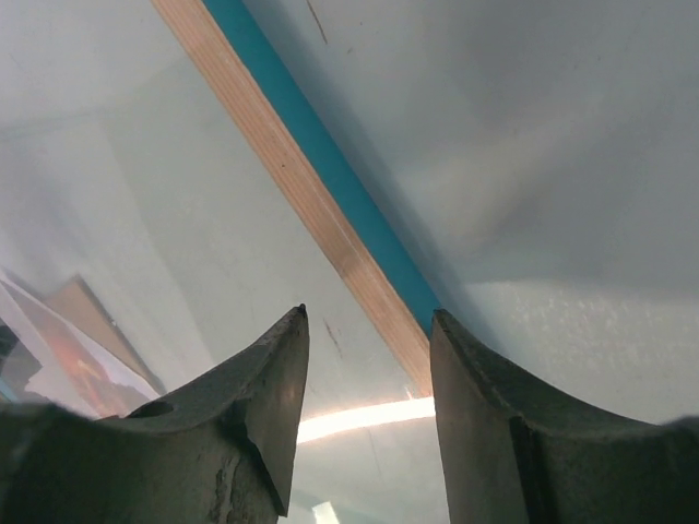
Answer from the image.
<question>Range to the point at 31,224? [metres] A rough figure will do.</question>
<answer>0.46 m</answer>
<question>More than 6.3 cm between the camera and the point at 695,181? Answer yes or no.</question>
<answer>yes</answer>
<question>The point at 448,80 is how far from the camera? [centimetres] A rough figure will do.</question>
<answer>12 cm</answer>
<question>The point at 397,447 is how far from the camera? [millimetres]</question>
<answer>239 mm</answer>
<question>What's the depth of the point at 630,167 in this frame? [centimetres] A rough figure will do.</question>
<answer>10 cm</answer>
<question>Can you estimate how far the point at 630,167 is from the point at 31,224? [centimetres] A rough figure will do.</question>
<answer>51 cm</answer>
